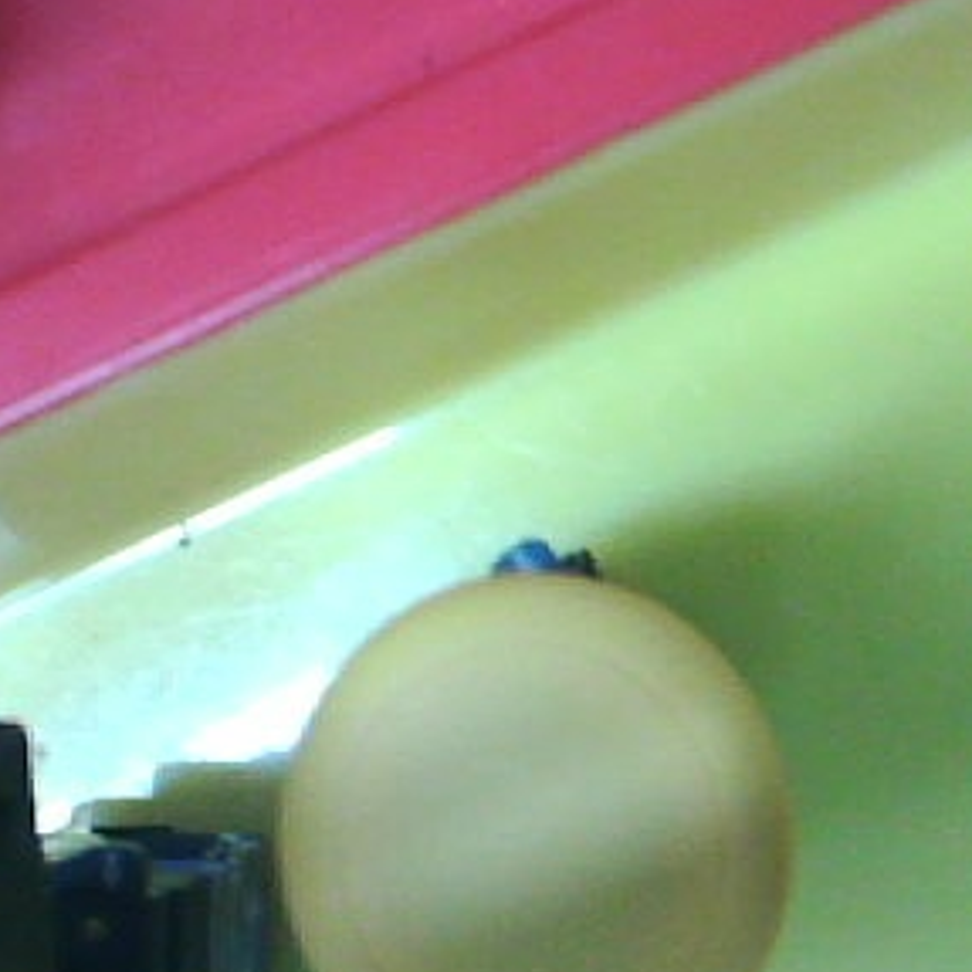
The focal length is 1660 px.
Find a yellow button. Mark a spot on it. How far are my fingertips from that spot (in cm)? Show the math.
Where the fingertips would meet: pixel (564, 845), depth ≈ 11.7 cm
Yellow button: pixel (536, 834), depth ≈ 12.1 cm
Ahead = object depth - fingertip depth = 12.1 - 11.7 = 0.4 cm
Right of the fingertips ≈ -0.2 cm
Down from the fingertips ≈ 0.1 cm
Straight-line distance = √(ahead² + right² + down²) = √(0.4² + (-0.2)² + 0.1²) = 0.5 cm
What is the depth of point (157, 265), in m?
0.18
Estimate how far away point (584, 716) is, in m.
0.12
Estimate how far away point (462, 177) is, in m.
0.17
